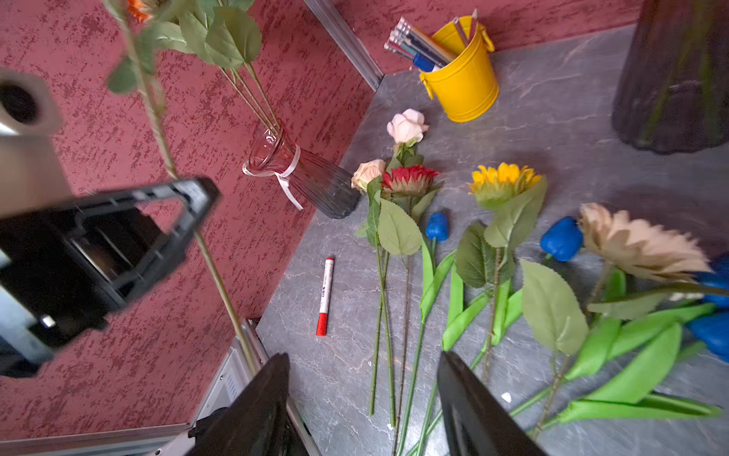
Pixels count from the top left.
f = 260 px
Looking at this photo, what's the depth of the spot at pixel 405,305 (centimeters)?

About 39.3 centimeters.

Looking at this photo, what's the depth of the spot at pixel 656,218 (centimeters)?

About 25.9 centimeters.

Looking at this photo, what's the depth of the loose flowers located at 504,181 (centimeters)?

About 30.9 centimeters.

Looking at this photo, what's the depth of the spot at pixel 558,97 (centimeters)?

About 36.7 centimeters.

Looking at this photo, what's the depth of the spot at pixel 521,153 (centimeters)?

About 37.3 centimeters.

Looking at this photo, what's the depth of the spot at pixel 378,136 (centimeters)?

About 60.8 centimeters.

